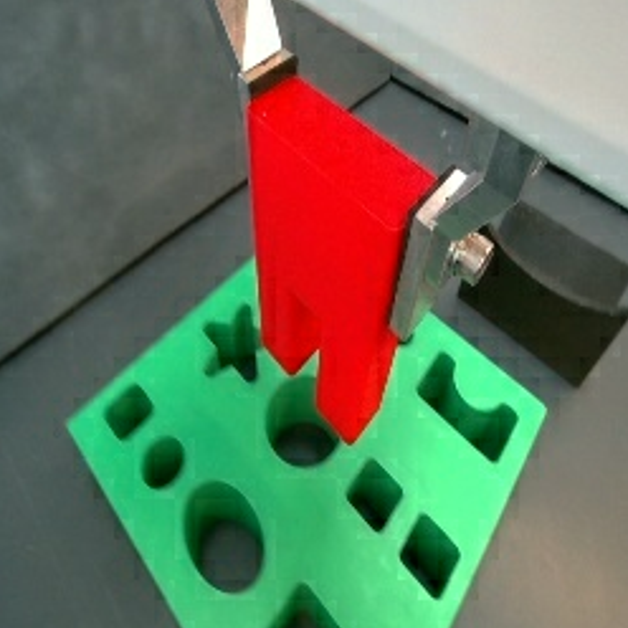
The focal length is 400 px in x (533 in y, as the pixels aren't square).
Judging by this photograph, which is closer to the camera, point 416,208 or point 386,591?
point 416,208

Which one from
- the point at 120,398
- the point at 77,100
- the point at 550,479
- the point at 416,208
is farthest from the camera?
the point at 77,100

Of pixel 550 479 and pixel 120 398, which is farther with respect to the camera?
pixel 550 479

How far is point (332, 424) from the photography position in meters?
0.187

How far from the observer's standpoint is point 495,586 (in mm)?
258

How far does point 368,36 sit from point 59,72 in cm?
38.7

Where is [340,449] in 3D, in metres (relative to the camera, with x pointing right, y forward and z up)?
(0.017, 0.250, -0.064)

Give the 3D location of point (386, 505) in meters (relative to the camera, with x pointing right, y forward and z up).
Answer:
(0.048, 0.262, -0.095)

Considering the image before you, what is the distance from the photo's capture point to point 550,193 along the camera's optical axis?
0.478 m

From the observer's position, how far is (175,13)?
412 mm

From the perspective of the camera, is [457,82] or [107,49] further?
[107,49]

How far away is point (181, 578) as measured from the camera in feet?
0.686

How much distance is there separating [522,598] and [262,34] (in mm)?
287

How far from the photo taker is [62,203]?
1.165 ft

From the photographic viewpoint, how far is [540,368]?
0.348 meters

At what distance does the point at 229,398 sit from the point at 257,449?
0.114 ft

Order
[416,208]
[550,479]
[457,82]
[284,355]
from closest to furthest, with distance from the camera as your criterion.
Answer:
[457,82]
[416,208]
[284,355]
[550,479]

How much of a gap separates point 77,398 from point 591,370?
420 millimetres

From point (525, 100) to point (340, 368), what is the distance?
10.6 centimetres

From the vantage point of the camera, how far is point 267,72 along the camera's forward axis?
0.133 meters

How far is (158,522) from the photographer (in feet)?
0.733

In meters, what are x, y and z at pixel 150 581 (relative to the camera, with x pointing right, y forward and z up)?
(-0.106, 0.253, -0.130)

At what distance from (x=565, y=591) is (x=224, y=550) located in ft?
0.742
